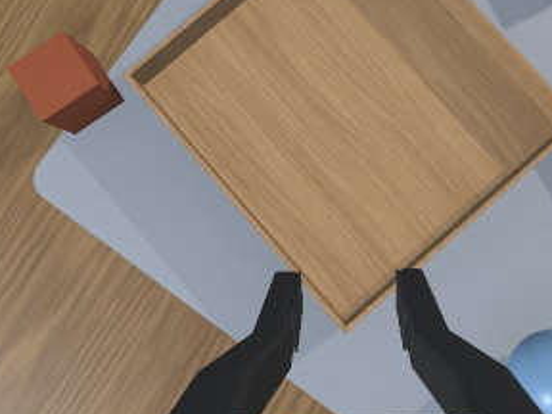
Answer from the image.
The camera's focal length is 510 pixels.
### How much is the distance from the spot at pixel column 41, row 69 to the cube at column 66, row 83 (cm)? Digits only.
2

### What's the distance to the tray at column 351, row 102 from the camera position (cm)? Digits only.
36

### What's the camera depth reading for the spot at pixel column 41, row 69 (cm)? Digits only.
35

### how far is it the spot at pixel column 66, row 127 to the tray at column 351, row 102
(in cm) Digits only.
20

### Along the viewing direction, how far away is the cube at column 66, row 83 (cm)? Digits only.
34

### Depth of the spot at pixel column 528, row 142 from the viewer (cm)? Digits only.
35

### depth from camera for the spot at pixel column 179, row 94
(in cm) Digits only.
38

### camera to the spot at pixel column 462, row 91 distance pls
(in cm) Digits only.
35

